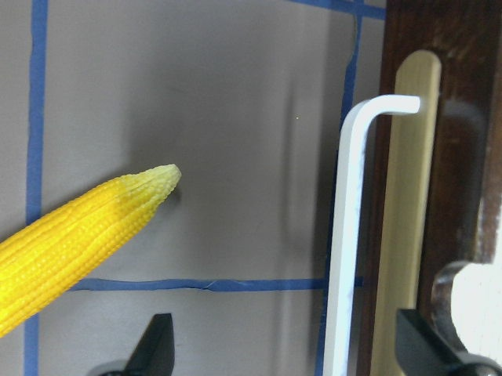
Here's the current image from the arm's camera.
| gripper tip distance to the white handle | 96 mm. |
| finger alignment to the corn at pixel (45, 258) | Left: 144 mm, up: 6 mm. |
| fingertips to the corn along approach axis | 70 mm. |
